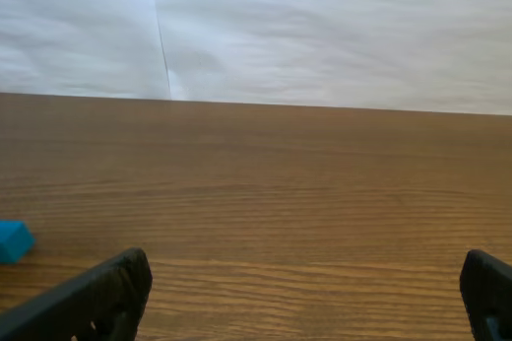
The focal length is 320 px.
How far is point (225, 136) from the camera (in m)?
0.517
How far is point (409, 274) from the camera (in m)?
0.312
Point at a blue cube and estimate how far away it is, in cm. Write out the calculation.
Position in the image: (12, 238)
Endpoints: (12, 221), (12, 262)
Span in pixels = 262 - 221 = 41 px
Actual span ≈ 3.8 cm
Depth = focal length × actual span / span in pixels = 320 × 3.8 / 41 = 29.7 cm
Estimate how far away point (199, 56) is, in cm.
57.9
